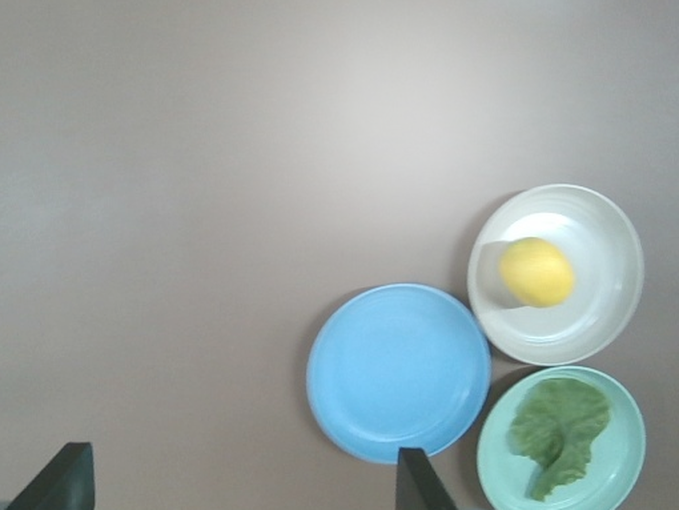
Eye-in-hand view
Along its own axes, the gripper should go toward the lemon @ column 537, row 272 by 264 mm to the right and 37 mm up.
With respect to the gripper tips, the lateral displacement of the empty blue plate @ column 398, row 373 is 141 mm to the right.
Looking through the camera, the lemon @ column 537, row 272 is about 504 mm away.
